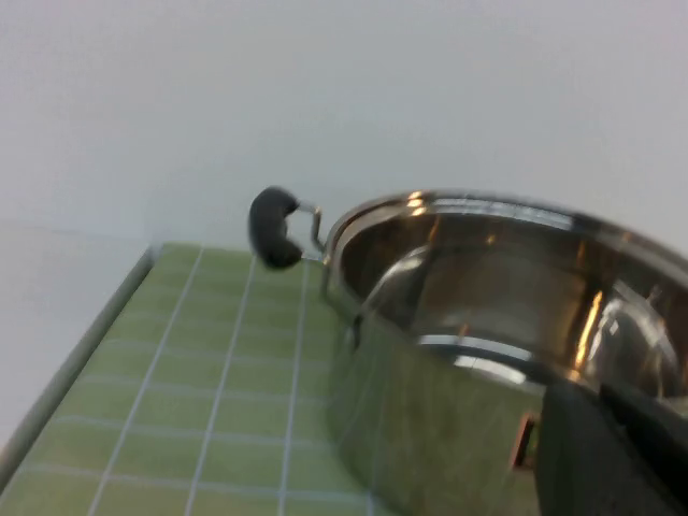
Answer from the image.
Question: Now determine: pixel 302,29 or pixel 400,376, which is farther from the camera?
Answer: pixel 302,29

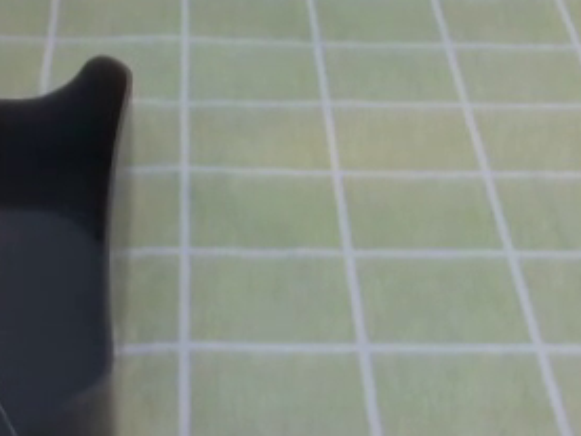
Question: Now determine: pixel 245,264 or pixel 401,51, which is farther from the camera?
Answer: pixel 401,51

